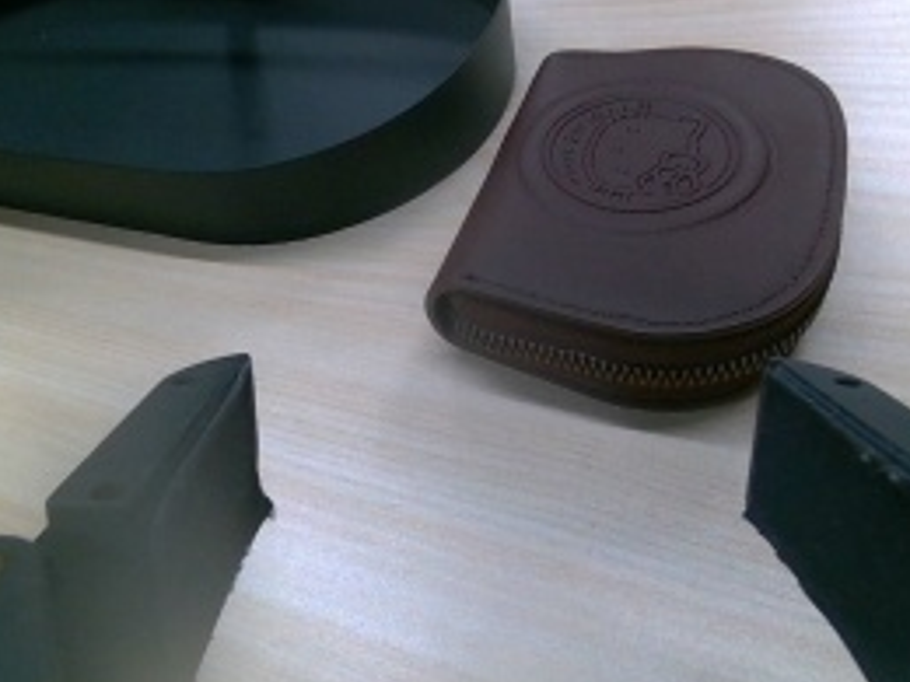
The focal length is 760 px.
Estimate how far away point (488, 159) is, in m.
0.24
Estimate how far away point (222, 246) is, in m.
0.24
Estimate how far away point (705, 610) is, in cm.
14.7
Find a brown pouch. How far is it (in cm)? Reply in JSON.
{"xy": [635, 274], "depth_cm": 16.6}
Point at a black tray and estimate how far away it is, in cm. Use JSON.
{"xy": [243, 110], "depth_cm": 27.8}
